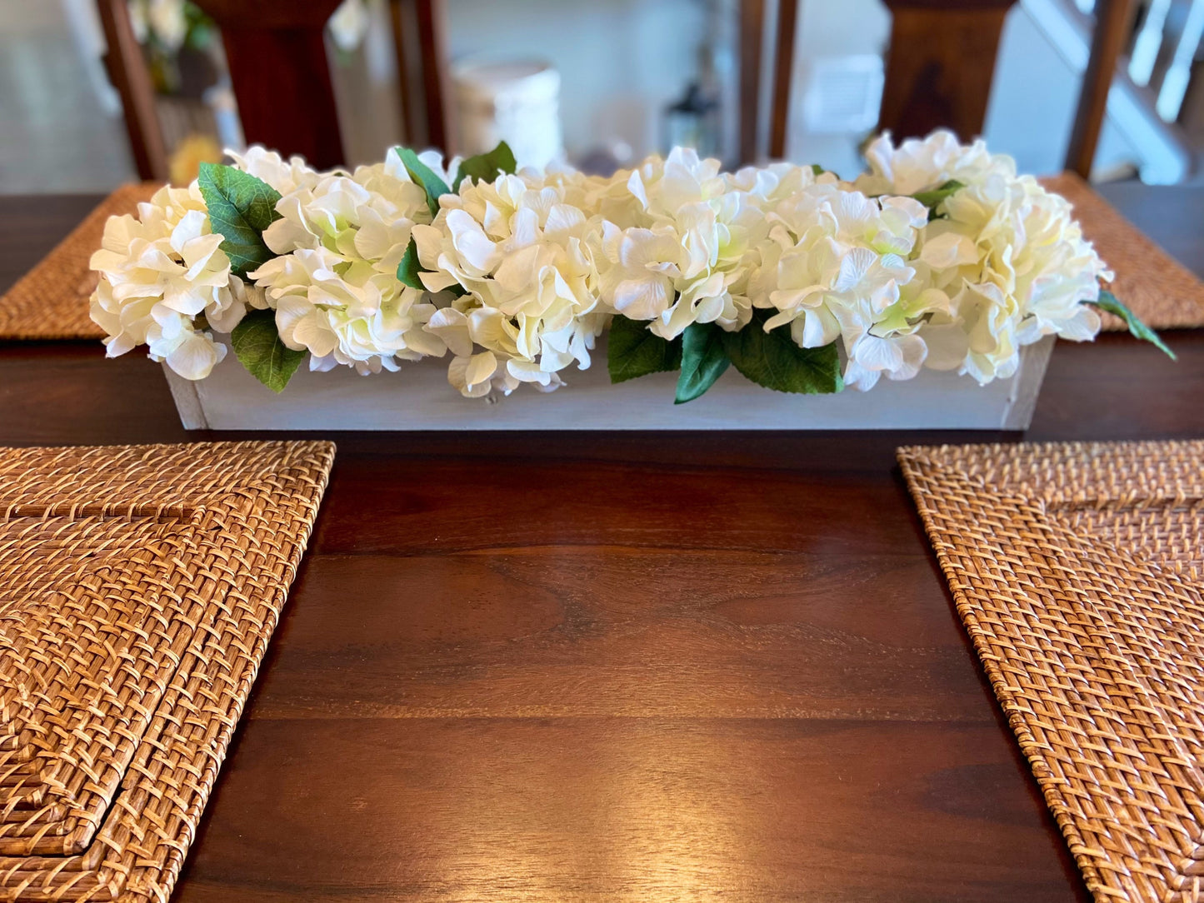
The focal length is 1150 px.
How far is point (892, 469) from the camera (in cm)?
70.4
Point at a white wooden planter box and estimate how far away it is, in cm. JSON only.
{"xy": [603, 403], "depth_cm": 71.8}
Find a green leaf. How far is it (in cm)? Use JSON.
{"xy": [782, 359], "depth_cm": 64.8}
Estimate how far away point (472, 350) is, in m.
0.653
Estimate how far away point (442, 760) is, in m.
0.540
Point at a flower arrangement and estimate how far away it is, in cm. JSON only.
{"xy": [605, 269], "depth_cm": 63.0}
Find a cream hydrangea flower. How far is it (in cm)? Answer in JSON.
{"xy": [990, 254], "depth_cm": 65.7}
